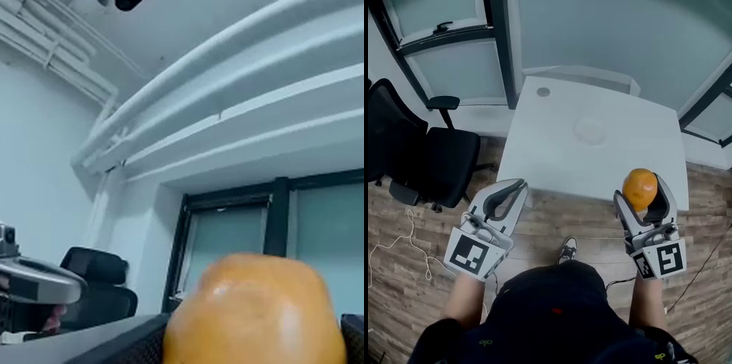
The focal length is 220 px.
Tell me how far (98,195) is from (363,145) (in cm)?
234.3

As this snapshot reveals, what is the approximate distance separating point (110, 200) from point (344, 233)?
2.124m

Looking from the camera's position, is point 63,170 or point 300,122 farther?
point 63,170

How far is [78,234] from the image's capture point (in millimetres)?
2371

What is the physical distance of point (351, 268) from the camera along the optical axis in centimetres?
83.3

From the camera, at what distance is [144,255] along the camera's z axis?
172.7cm

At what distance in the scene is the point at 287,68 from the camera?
83.8cm

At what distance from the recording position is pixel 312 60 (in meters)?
0.756

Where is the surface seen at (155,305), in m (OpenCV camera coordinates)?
(-0.256, 0.962, 1.667)

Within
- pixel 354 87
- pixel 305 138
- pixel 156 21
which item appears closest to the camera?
pixel 354 87

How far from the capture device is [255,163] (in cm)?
123.3

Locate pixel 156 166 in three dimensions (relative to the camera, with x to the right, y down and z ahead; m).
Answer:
(-0.227, -0.146, 2.106)

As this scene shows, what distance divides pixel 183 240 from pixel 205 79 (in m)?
1.255

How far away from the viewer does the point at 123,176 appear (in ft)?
8.163

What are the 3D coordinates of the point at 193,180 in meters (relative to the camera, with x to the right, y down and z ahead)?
(0.086, -0.012, 1.713)

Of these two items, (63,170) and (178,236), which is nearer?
(178,236)

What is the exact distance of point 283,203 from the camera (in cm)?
121.5

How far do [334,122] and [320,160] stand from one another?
0.706 ft

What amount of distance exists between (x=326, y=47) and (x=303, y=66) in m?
0.130

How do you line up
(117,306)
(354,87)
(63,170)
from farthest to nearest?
(63,170)
(117,306)
(354,87)

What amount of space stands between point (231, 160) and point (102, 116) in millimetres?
1550

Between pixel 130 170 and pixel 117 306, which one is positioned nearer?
pixel 117 306

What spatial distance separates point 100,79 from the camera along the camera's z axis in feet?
7.949
